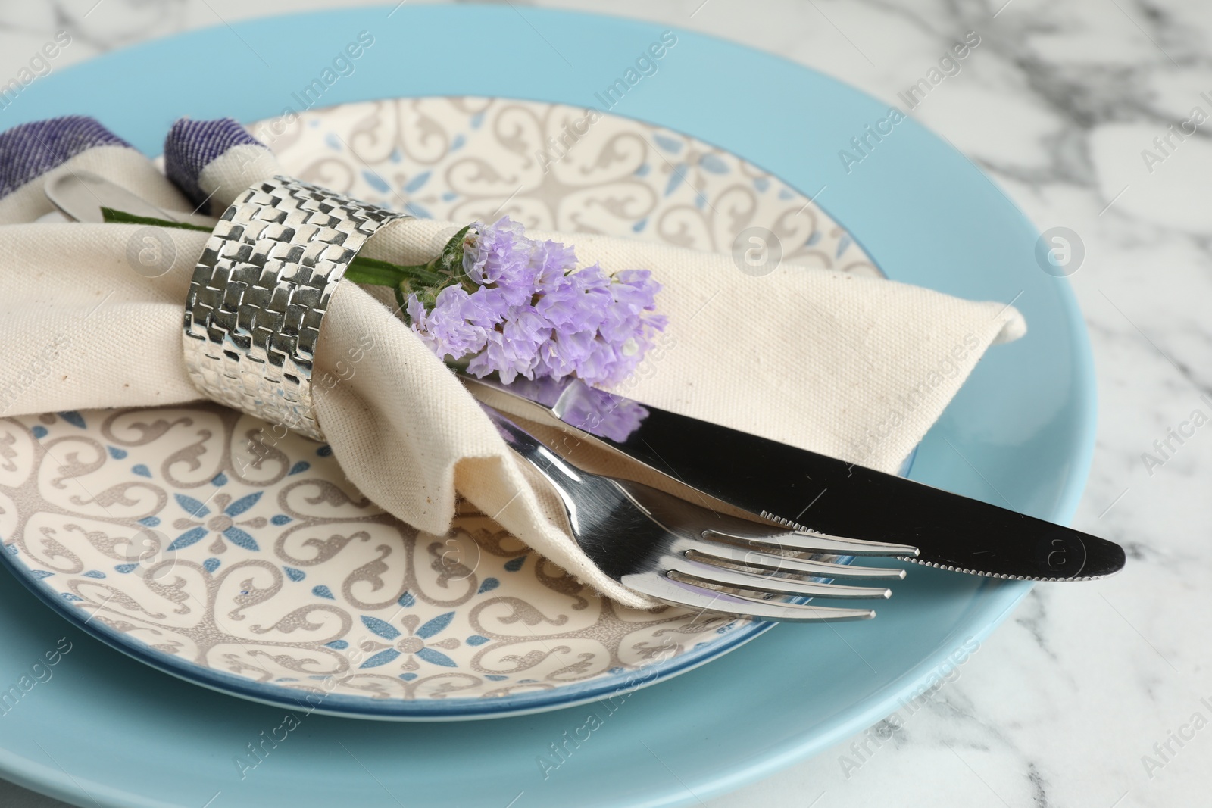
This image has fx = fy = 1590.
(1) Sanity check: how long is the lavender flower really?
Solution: 4.7 centimeters.
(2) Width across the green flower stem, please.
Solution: 0.4 centimeters.
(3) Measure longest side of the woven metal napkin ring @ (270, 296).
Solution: 4.4 centimeters.
